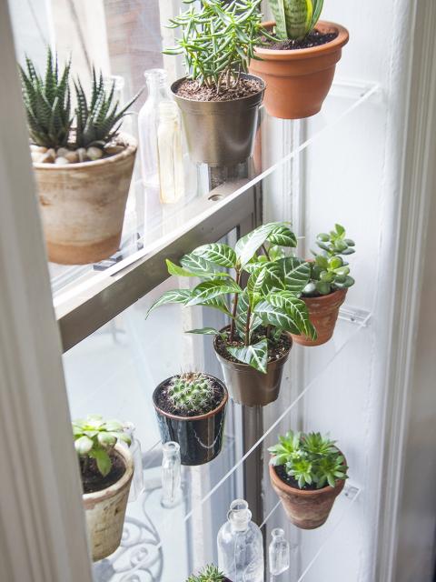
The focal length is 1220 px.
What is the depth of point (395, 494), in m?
1.82
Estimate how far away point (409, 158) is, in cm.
155.6
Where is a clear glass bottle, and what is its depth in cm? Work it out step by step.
Location: (170, 153)
Opposite edges: (168, 101), (172, 203)
Span in the image = sqrt((172 - 168)^2 + (203 - 101)^2) = 102 px
Physical span: about 11.4 cm
Depth = focal length * physical span / span in the image = 1220 * 11.4 / 102 = 136.4 cm
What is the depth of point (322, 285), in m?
1.52
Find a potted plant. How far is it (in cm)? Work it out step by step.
Location: (78, 162)
Opposite edges: (49, 49), (93, 262)
Span in the image = sqrt((93 - 49)^2 + (262 - 49)^2) = 217 px
Physical span: about 20.0 cm
Depth = focal length * physical span / span in the image = 1220 * 20.0 / 217 = 112.4 cm
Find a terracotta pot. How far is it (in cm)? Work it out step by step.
Location: (84, 205)
Opposite edges: (59, 263), (123, 135)
Span in the image = sqrt((123 - 59)^2 + (263 - 135)^2) = 143 px
Physical span: about 13.1 cm
Depth = focal length * physical span / span in the image = 1220 * 13.1 / 143 = 111.8 cm
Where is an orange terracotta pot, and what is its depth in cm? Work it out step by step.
Location: (299, 74)
Opposite edges: (266, 109), (344, 28)
Span in the image = sqrt((344 - 266)^2 + (109 - 28)^2) = 112 px
Physical span: about 13.1 cm
Depth = focal length * physical span / span in the image = 1220 * 13.1 / 112 = 142.7 cm
